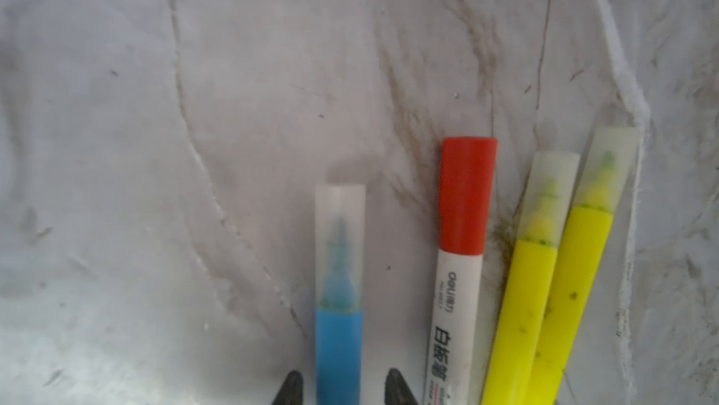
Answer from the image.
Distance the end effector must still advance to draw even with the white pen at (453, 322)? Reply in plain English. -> In the gripper's forward direction, the gap from the tips to the white pen at (453, 322) measures 1.7 cm.
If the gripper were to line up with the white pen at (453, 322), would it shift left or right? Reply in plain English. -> From the hand's current position, the white pen at (453, 322) is to the right.
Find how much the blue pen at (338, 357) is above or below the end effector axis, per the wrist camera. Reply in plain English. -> Looking through the wrist camera, the vertical separation between the gripper's forward line and the blue pen at (338, 357) is 1.0 cm up.
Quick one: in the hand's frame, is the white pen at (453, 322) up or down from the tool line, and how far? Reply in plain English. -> For the arm to point straight at the white pen at (453, 322), its up/down shift in the gripper's own frame is 0.8 cm up.
